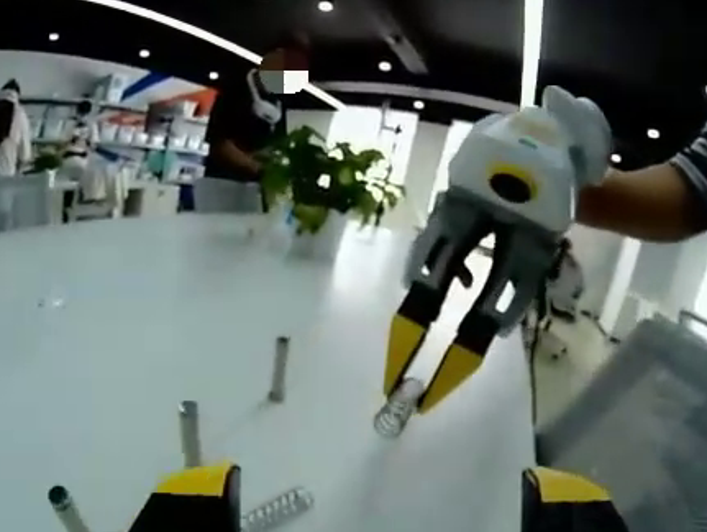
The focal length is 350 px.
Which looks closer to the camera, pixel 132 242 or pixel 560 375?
pixel 132 242

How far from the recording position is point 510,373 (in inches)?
16.42

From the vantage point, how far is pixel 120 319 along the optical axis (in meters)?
0.353

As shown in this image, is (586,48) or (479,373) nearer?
(479,373)

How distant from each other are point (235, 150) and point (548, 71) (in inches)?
138.75

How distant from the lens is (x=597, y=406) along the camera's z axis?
0.246 m

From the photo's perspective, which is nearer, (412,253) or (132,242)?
(412,253)

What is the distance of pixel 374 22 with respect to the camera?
3.206m

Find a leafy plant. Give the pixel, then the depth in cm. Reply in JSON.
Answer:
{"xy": [328, 181], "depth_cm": 80.7}

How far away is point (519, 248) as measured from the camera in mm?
192

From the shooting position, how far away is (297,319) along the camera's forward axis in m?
0.468

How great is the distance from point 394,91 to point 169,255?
471.2 cm

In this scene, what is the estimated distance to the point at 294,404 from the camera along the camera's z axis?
10.98 inches

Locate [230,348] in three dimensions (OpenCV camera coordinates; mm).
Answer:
(-134, 85, 350)

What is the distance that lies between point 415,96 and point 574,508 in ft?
17.014

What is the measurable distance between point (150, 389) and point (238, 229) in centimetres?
89.0

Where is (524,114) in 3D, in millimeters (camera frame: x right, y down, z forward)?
(85, -82, 152)

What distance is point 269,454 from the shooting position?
0.215 meters
